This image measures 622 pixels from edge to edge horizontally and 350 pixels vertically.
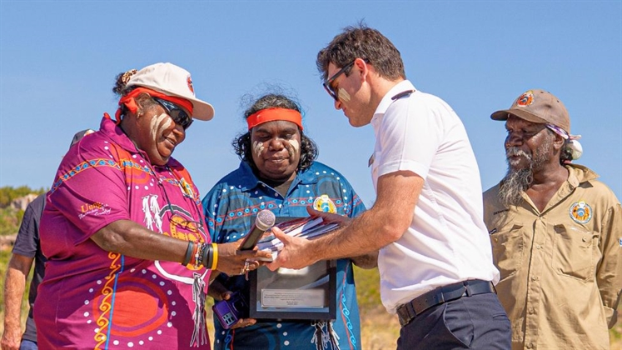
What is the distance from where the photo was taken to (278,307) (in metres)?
5.26

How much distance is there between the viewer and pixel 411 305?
13.0ft

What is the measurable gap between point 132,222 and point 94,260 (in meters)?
0.29

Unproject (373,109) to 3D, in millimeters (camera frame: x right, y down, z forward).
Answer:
(319, -334, 4266)

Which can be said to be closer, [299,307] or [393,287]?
[393,287]

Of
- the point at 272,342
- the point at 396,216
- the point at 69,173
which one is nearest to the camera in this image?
the point at 396,216

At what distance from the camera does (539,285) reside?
584cm

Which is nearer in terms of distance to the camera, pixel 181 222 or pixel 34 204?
pixel 181 222

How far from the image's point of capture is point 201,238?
492cm

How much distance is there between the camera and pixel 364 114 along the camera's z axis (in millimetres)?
4316

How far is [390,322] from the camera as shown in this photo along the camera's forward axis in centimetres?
1984

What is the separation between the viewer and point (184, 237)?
15.7 feet

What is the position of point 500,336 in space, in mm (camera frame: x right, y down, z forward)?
(879, 746, 3867)

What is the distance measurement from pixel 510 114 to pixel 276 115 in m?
1.84

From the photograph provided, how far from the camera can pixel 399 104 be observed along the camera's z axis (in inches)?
155

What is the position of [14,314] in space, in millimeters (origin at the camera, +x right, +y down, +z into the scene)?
(-2312, 1088, 6512)

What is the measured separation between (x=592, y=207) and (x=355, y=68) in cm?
264

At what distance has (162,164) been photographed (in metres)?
5.00

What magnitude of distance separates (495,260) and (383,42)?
2453 millimetres

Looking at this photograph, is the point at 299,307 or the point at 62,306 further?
the point at 299,307

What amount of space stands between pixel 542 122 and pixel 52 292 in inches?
145

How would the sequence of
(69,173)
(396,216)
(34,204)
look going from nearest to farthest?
(396,216) < (69,173) < (34,204)

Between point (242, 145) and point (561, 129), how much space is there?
7.87ft
